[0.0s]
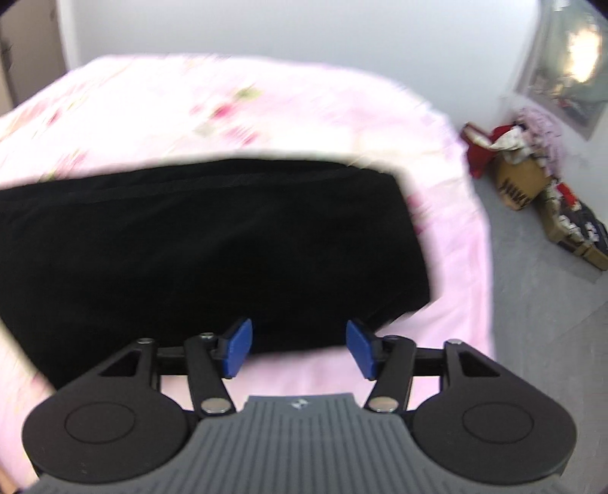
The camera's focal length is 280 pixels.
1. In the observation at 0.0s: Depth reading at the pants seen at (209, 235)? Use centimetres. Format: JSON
{"answer_cm": 29.3}
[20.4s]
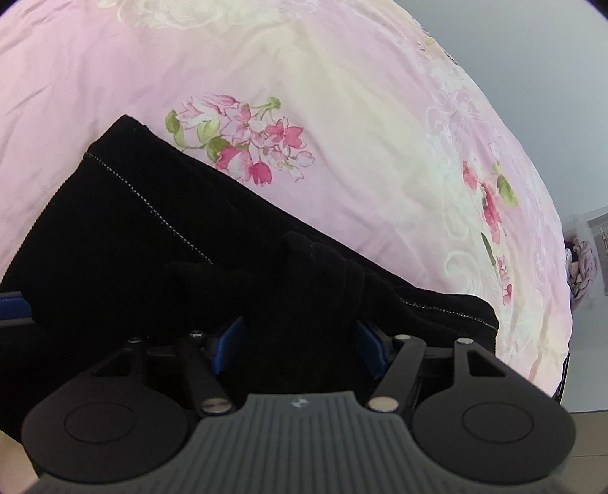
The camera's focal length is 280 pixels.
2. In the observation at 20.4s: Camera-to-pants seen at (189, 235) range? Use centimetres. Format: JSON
{"answer_cm": 14.7}
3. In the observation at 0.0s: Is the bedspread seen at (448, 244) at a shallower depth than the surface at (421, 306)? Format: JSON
{"answer": false}
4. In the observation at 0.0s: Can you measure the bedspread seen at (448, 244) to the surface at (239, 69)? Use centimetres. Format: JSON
{"answer_cm": 64.4}
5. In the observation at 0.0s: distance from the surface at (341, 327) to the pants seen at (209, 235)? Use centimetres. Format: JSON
{"answer_cm": 16.6}
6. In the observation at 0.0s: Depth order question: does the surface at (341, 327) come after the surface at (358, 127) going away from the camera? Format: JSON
{"answer": false}
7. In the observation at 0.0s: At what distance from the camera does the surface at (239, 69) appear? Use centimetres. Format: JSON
{"answer_cm": 60.7}
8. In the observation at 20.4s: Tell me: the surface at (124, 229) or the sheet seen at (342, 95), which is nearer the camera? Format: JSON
{"answer": "surface at (124, 229)"}
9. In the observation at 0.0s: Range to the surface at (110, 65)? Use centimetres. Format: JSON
{"answer_cm": 65.7}
